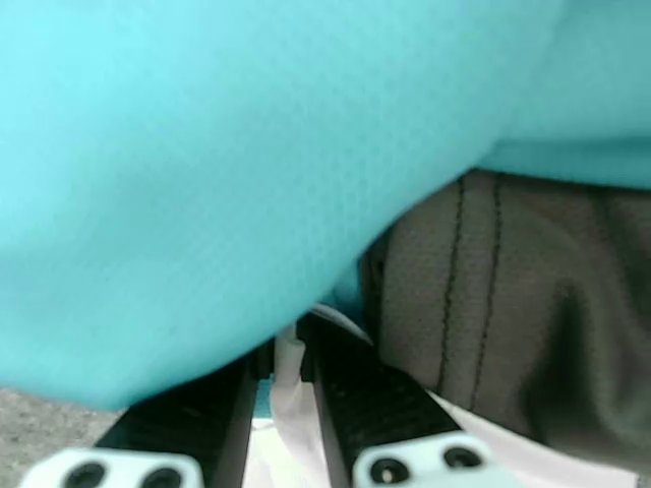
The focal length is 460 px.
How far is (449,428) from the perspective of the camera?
8.3 cm

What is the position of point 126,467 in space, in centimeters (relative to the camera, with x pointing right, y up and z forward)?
(-2.8, -3.4, 7.0)

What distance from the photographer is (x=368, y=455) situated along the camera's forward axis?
0.074 metres

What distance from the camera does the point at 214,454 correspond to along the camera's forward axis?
0.077 metres

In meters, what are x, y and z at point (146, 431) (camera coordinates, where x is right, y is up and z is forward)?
(-0.029, -0.034, 0.081)

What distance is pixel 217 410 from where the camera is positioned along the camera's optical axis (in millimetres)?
87

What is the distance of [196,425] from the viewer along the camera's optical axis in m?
0.083

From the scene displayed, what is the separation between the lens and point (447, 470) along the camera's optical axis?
7.1 cm

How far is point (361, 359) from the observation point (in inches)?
4.08

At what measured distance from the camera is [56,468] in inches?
2.71

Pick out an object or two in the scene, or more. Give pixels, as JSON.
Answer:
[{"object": "teal shirt", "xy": [235, 153]}, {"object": "dark grey shirt", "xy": [509, 295]}]
